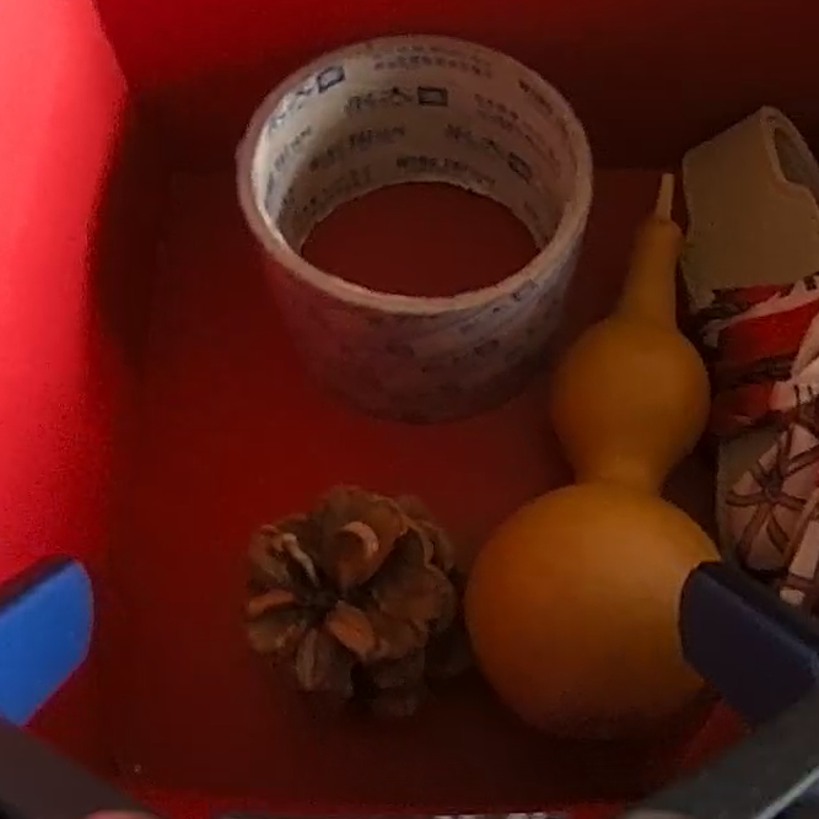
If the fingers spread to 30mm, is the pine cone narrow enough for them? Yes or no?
no

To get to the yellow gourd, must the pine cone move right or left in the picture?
right

